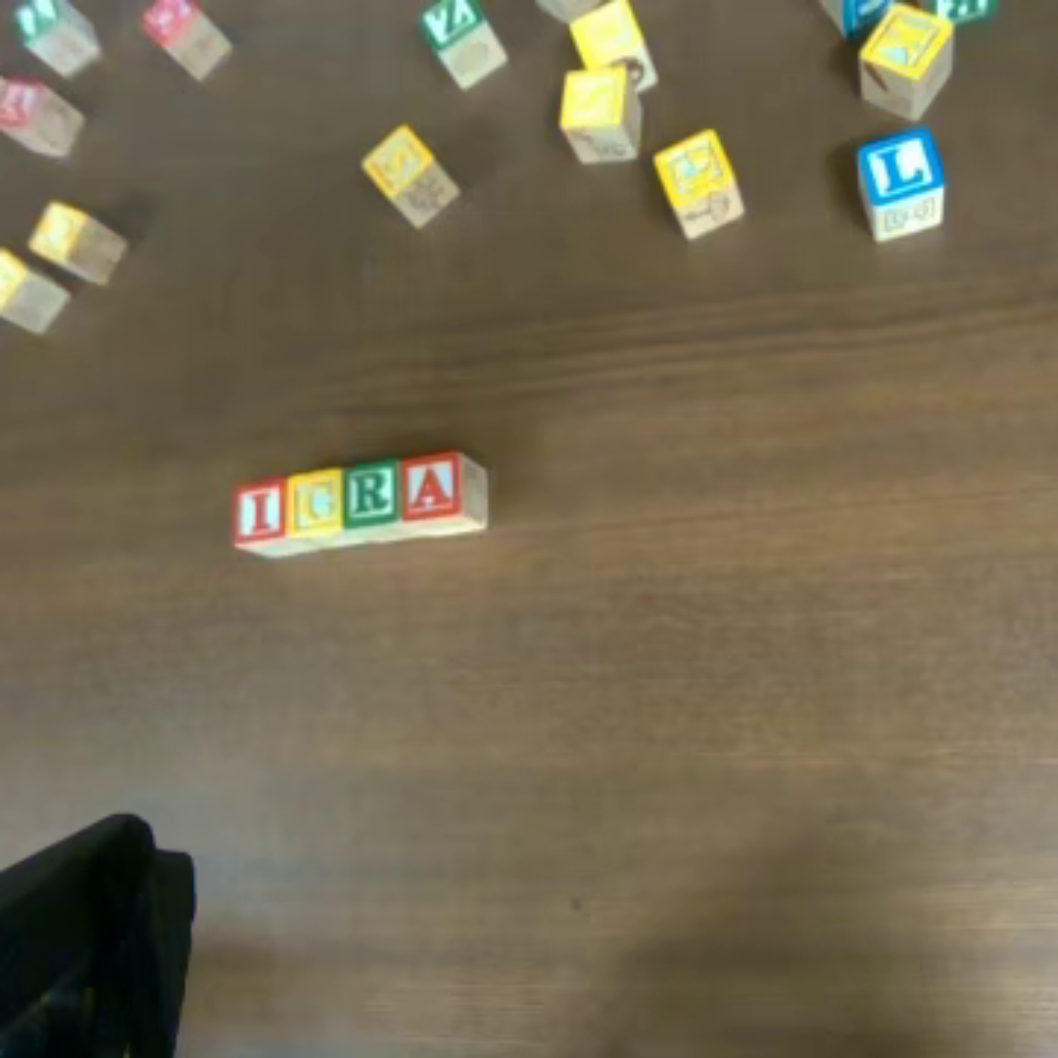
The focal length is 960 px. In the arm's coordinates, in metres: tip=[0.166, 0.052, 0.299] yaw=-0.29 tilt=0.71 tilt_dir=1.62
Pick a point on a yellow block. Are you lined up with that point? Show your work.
Yellow block: pixel (903, 48)
Going straight down, the gripper lands at: (838, 783)
Gap right in the image: about 0.043 m
Gap up in the image: about 0.317 m
Image right, in the arm's axes = (cos(yaw), sin(yaw)) = (cos(-0.29), sin(-0.29)) = (0.958, -0.286)
Image up, in the arm's axes = (-sin(yaw), cos(yaw)) = (0.286, 0.958)
Move = gap right * image right + gap up * image up = 0.043 * (0.958, -0.286) + 0.317 * (0.286, 0.958) = (0.132, 0.291) m
Goal = tip + move = (0.166, 0.052) + (0.132, 0.291) = (0.298, 0.343) m
Length of the move = sqrt(0.132^2 + 0.291^2) = 0.320 m
Lined up (within 0.02 m)? 0.320 >= 0.02, so no
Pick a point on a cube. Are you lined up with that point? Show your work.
Cube: pixel (601, 107)
Going straight down, the gripper lands at: (838, 783)
Gap right in the image: about -0.098 m
Gap up in the image: about 0.314 m
Image right, in the arm's axes = (cos(yaw), sin(yaw)) = (cos(-0.29), sin(-0.29)) = (0.958, -0.286)
Image up, in the arm's axes = (-sin(yaw), cos(yaw)) = (0.286, 0.958)
Move = gap right * image right + gap up * image up = -0.098 * (0.958, -0.286) + 0.314 * (0.286, 0.958) = (-0.004, 0.329) m
Goal = tip + move = (0.166, 0.052) + (-0.004, 0.329) = (0.162, 0.381) m
Length of the move = sqrt((-0.004)^2 + 0.329^2) = 0.329 m
Lined up (within 0.02 m)? 0.329 >= 0.02, so no
